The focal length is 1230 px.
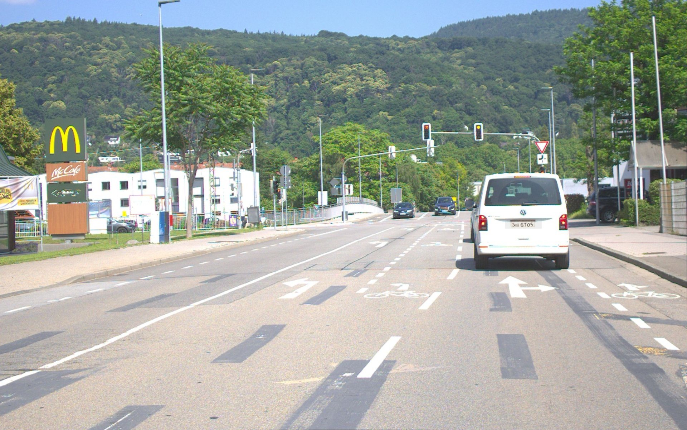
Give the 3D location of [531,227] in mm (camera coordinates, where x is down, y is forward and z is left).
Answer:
(321, 23985, -3719)

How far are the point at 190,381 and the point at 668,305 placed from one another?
27.7 ft

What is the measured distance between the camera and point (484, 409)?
868cm

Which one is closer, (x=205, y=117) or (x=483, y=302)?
(x=483, y=302)

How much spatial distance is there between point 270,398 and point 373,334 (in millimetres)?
4110

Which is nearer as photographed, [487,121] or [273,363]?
[273,363]

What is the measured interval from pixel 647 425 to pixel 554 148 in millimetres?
66224

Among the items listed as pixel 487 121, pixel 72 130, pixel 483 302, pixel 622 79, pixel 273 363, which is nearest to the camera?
pixel 273 363

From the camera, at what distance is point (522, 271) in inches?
923

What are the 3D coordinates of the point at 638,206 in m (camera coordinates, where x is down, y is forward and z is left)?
(-0.15, 50.53, -12.27)

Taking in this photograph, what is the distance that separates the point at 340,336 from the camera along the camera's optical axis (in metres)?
13.2

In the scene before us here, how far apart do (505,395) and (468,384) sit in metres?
0.60

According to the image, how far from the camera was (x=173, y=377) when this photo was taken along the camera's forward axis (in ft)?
33.9

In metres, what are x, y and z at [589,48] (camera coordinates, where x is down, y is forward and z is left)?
(-6.93, 52.89, -10.73)

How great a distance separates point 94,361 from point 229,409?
11.6 ft

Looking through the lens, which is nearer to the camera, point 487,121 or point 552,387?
point 552,387

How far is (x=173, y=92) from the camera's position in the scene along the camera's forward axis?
152 ft

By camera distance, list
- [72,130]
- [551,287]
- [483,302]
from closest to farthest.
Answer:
[483,302]
[551,287]
[72,130]

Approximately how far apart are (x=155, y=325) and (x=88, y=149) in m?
30.5

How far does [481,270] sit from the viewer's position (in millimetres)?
23549

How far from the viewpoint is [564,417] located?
27.5ft

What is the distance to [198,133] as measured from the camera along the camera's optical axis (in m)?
54.9

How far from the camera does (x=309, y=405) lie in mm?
9011
